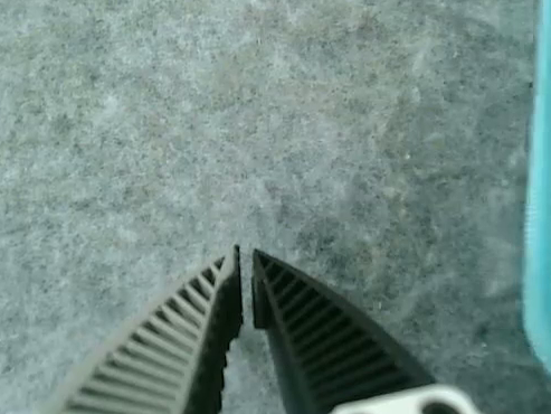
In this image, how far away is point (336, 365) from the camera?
9.2cm

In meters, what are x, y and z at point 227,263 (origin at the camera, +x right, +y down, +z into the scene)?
(-0.012, 0.014, 0.124)

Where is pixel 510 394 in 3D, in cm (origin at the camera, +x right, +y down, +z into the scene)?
(6.3, 5.0, 13.4)

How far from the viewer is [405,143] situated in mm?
153

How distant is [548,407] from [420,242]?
54 mm

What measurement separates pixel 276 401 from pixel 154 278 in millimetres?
51

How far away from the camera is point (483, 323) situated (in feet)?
0.456

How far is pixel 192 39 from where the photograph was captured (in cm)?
17.1

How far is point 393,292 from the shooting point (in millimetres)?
144

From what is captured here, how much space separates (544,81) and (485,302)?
68 millimetres

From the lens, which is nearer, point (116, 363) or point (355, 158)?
point (116, 363)

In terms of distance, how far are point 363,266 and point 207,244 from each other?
48 millimetres

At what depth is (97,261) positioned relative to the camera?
0.159 meters

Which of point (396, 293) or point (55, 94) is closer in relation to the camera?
point (396, 293)

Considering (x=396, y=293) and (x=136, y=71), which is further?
(x=136, y=71)

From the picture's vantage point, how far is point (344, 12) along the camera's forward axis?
0.166 meters

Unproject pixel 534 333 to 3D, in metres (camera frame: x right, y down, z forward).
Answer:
(0.069, 0.034, 0.134)

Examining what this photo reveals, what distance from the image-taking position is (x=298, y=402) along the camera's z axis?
0.289 feet

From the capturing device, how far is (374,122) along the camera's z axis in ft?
0.511

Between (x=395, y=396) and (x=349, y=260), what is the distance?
7.2 cm

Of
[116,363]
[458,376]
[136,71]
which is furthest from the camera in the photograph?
[136,71]

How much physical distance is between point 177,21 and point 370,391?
139 mm

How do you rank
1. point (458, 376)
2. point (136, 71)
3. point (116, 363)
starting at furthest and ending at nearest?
point (136, 71), point (458, 376), point (116, 363)
